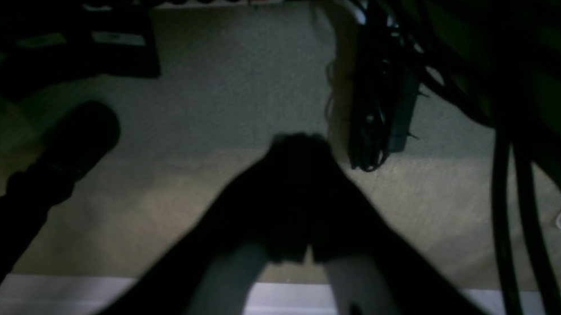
1. depth from camera for the spot at pixel column 406, row 172
A. 1460 mm
B. 2861 mm
C. 745 mm
C.
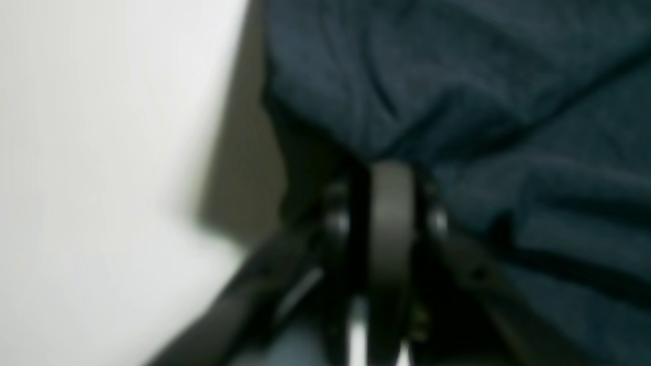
2. depth from camera for the spot at pixel column 113, row 175
A. 125 mm
B. 225 mm
A.
